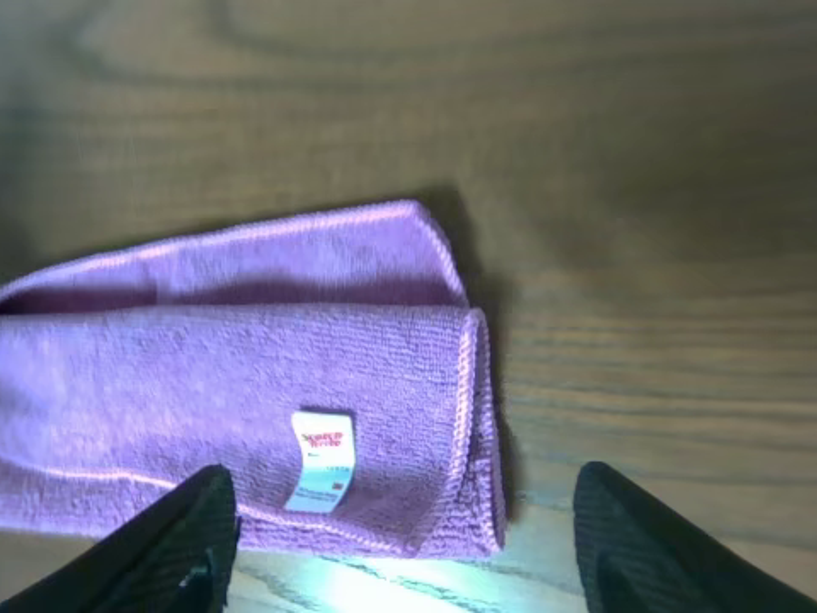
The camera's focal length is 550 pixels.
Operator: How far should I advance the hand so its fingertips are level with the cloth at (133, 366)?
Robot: 11.7 centimeters.
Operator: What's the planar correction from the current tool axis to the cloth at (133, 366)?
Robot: Left 10.7 centimeters and down 4.3 centimeters.
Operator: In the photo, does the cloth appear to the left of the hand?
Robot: Yes.
